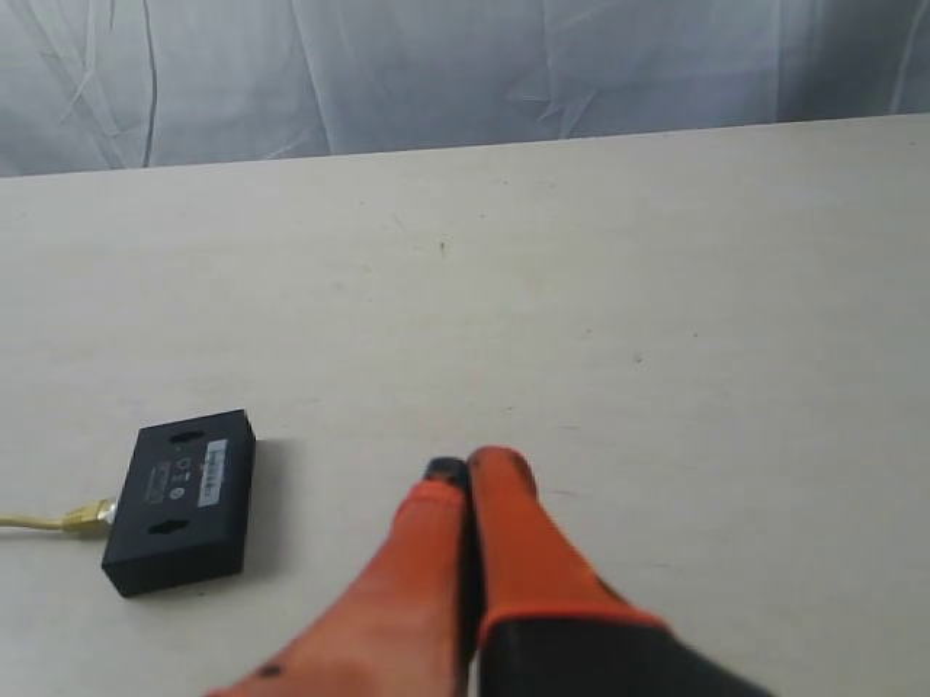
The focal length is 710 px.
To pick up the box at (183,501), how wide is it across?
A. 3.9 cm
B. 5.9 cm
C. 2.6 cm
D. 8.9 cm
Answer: B
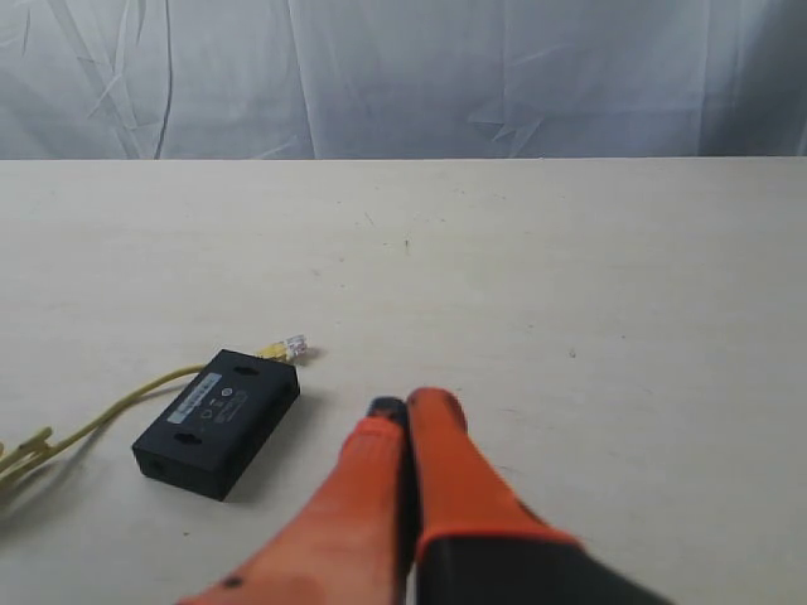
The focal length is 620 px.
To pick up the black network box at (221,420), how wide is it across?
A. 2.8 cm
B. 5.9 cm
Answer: B
